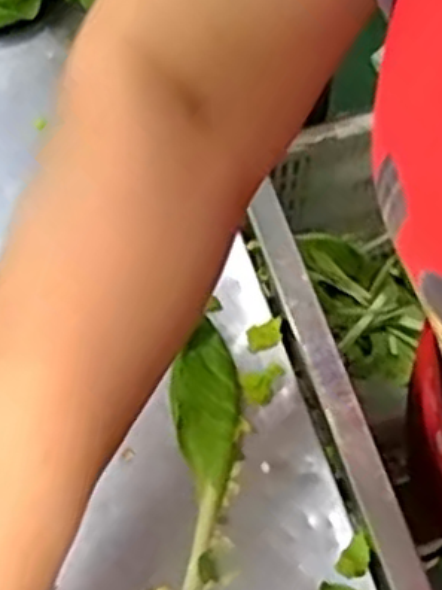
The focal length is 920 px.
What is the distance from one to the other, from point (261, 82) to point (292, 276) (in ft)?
0.567

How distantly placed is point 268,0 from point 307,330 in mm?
207

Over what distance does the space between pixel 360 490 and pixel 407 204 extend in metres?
0.230

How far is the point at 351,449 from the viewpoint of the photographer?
1.576ft

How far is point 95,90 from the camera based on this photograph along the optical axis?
1.162 ft

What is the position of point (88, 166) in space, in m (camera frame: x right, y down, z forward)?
(-0.049, -0.048, 0.357)

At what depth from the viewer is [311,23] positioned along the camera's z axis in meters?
0.355

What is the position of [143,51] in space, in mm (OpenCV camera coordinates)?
(-27, -87, 345)

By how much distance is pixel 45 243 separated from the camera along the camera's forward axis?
35.3 cm

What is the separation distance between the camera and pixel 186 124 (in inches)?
14.23

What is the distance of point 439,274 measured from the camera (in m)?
0.283

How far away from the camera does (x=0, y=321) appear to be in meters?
0.350

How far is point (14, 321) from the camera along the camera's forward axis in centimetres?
35.0

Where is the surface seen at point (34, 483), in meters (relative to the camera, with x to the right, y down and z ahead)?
(-0.070, 0.072, 0.347)

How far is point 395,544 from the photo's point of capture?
46.0cm

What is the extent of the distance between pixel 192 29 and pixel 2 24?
0.334 m
